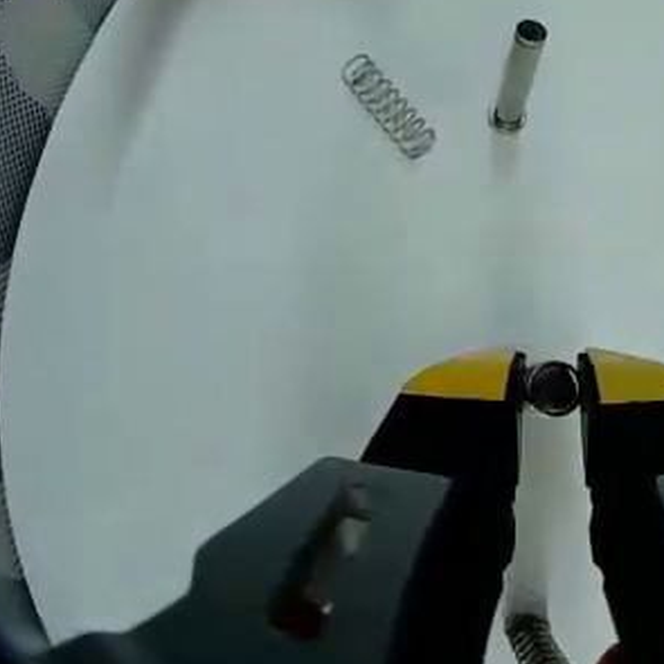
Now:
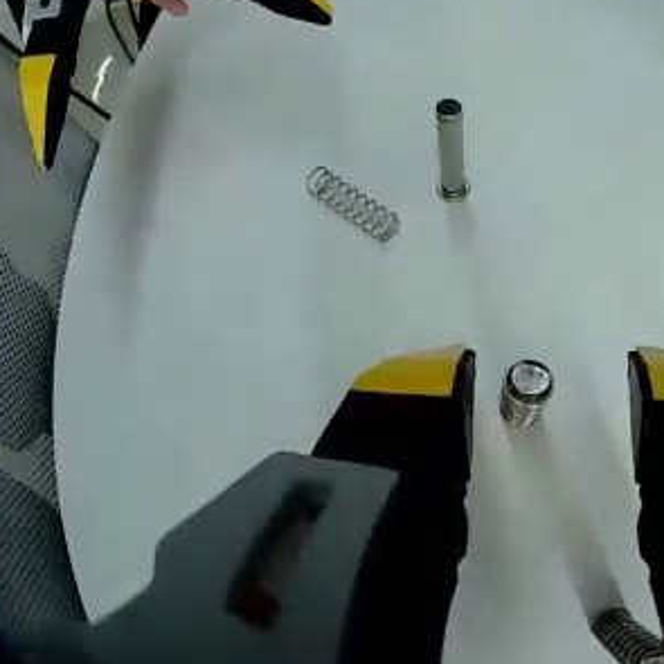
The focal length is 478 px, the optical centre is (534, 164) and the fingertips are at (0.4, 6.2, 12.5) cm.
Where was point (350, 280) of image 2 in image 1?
[365, 190]
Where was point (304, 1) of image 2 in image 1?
out of view
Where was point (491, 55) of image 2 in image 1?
out of view
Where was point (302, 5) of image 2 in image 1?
out of view
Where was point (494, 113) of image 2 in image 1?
[571, 46]
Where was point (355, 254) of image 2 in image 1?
[377, 162]
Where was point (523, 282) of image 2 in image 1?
[557, 247]
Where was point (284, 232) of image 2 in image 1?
[307, 118]
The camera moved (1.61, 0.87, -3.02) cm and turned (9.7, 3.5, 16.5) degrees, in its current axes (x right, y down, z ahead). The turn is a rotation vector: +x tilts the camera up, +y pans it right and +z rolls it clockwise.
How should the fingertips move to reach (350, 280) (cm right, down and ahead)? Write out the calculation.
Same point in image 1: (365, 190)
Lens distortion: too large to triangulate
Estimated depth ~ 20.7 cm
Right of the camera ~ -8.6 cm
Down from the camera ~ 5.4 cm
From the fingertips = (right, down, depth) - fingertips = (-8.6, 5.4, 20.7) - (0.4, 6.2, 12.5) = (-9.0, -0.8, 8.2) cm
Would the fingertips close on that exact spot? no
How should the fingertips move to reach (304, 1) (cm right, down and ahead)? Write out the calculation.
Same point in image 1: out of view, so can't triangulate
Estimated depth ~ 21.7 cm
Right of the camera ~ -11.9 cm
Down from the camera ~ -8.5 cm
From the fingertips = (right, down, depth) - fingertips = (-11.9, -8.5, 21.7) - (0.4, 6.2, 12.5) = (-12.3, -14.7, 9.2) cm
Would the fingertips close on that exact spot? no
